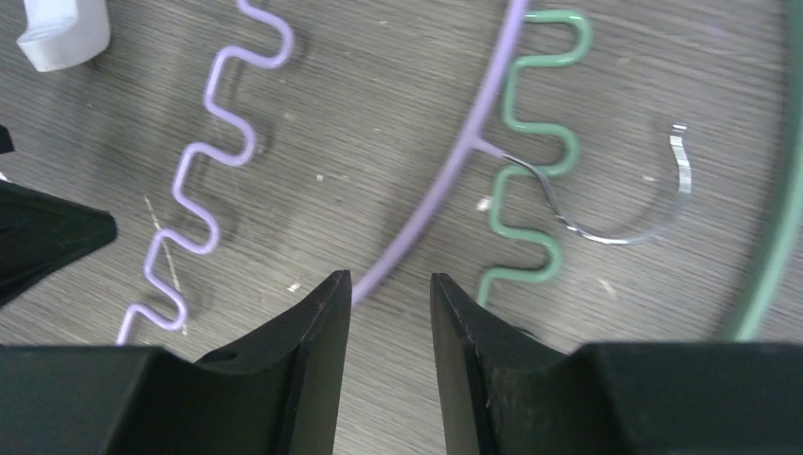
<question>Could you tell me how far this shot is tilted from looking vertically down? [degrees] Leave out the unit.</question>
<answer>11</answer>
